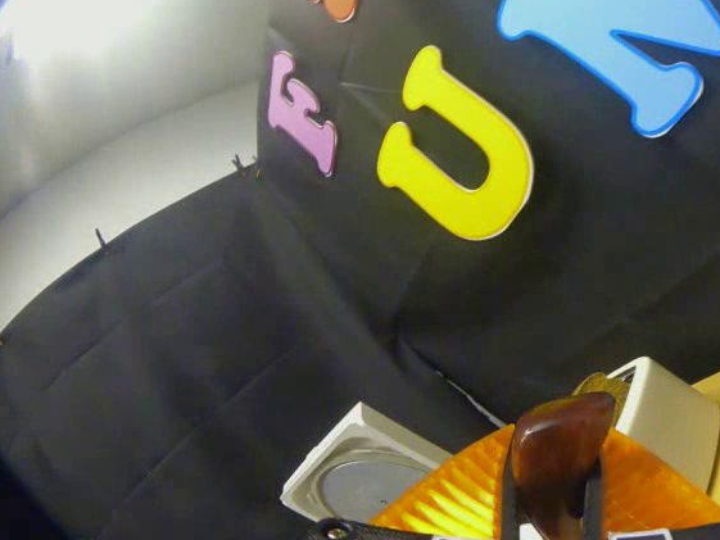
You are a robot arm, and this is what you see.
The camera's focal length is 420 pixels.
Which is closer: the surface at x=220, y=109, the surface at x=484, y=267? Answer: the surface at x=484, y=267
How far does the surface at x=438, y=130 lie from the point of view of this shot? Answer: 62.1 centimetres
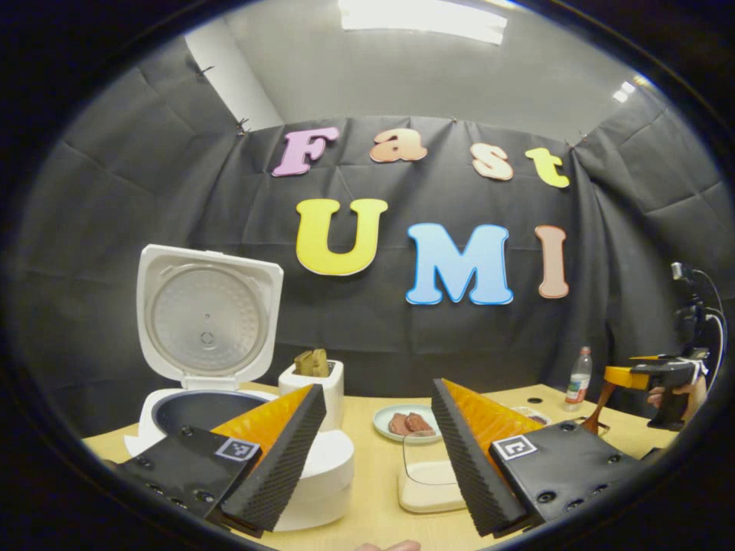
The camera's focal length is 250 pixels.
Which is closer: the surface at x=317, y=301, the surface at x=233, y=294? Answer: the surface at x=233, y=294
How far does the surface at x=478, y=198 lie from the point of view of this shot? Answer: 86.2 centimetres
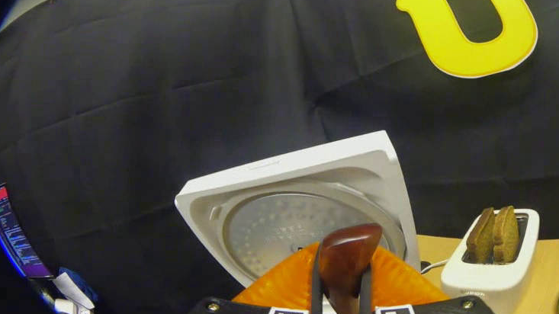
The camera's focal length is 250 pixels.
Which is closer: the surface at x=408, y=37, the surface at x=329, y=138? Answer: the surface at x=408, y=37
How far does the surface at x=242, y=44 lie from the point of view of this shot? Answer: 81.2 centimetres
